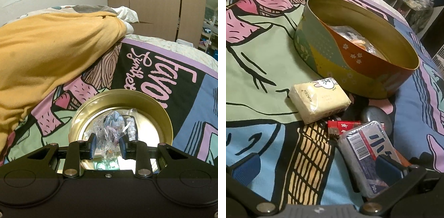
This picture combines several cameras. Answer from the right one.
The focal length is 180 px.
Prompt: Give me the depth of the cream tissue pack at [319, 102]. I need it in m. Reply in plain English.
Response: The cream tissue pack at [319, 102] lies at roughly 0.24 m from the camera.

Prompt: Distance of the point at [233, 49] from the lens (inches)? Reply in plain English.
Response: From the viewpoint of this photo, the point at [233, 49] is 10 in away.

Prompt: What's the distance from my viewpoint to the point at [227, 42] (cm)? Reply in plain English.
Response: Measured from the camera, the point at [227, 42] is 25 cm away.

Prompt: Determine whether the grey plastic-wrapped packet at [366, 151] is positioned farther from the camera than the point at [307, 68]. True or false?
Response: False.

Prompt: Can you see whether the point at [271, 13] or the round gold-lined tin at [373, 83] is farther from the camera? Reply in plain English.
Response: Of the two, the point at [271, 13] and the round gold-lined tin at [373, 83], the farther is the point at [271, 13].

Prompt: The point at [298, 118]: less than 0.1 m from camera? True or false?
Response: False.

